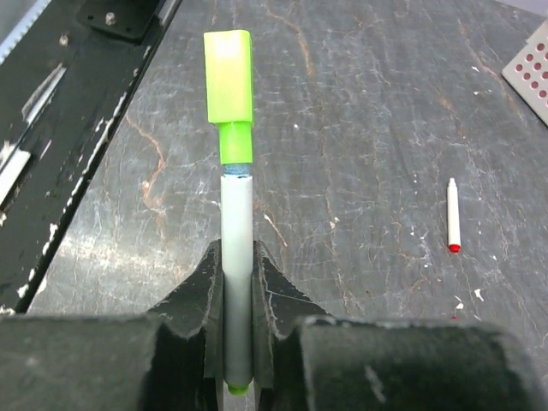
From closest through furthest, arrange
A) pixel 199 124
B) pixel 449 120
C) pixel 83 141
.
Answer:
pixel 83 141 → pixel 199 124 → pixel 449 120

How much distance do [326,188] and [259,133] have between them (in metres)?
0.085

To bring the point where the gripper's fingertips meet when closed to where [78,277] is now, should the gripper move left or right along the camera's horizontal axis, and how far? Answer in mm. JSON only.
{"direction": "left", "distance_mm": 129}

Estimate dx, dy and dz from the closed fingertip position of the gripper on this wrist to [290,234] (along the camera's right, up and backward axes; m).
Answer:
(0.027, -0.007, -0.172)

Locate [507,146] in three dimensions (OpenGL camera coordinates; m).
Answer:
(0.267, 0.067, -0.446)

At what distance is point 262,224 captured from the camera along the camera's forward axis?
31.7 cm

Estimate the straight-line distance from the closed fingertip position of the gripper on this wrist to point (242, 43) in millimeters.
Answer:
80

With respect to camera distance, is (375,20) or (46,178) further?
(375,20)

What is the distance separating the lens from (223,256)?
0.355ft

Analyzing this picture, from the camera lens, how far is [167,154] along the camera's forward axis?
0.324 m

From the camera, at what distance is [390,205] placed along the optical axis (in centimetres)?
36.2

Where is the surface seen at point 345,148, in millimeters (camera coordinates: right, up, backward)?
(71, 58, -382)

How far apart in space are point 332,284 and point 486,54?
42.4 centimetres

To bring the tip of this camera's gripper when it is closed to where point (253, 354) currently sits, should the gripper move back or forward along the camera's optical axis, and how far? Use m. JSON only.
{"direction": "back", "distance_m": 0.103}

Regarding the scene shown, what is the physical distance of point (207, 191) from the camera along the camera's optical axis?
318 mm

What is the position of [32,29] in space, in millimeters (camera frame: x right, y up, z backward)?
(-239, 174, -345)

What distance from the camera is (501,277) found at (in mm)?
357

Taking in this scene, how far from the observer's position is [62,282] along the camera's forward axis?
0.832ft

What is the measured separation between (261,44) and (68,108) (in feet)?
0.730

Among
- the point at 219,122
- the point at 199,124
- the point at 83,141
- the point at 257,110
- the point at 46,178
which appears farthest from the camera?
the point at 257,110

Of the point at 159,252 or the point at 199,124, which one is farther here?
the point at 199,124

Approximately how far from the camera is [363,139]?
39.4 centimetres

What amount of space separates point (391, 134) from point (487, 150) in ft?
0.386

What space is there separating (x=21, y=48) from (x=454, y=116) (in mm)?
466

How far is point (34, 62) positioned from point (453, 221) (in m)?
0.423

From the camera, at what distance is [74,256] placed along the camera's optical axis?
0.263 m

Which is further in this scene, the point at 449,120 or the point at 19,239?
the point at 449,120
